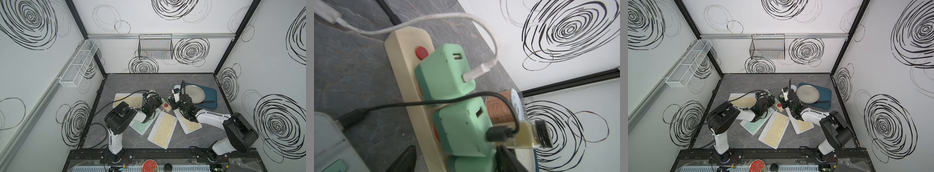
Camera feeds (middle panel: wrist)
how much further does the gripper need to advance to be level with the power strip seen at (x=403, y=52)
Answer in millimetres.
Approx. 49 millimetres
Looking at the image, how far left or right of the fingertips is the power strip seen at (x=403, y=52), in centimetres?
5.1 centimetres to the left
